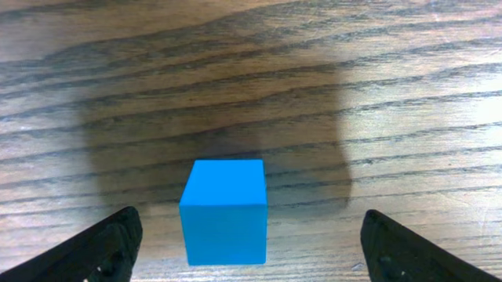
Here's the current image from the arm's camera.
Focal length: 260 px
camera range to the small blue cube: 0.077 metres
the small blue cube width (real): 0.026 metres
